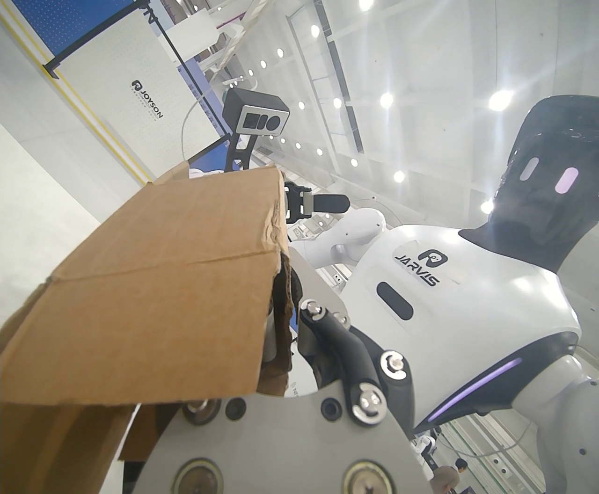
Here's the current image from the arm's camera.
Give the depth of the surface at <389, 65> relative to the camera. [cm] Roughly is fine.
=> 385
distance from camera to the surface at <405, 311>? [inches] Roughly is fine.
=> 12
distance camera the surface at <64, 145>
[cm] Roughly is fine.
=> 159
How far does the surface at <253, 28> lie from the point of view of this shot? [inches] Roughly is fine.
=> 217
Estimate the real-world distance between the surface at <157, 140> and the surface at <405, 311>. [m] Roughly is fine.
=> 2.99
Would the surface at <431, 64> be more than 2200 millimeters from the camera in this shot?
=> Yes.
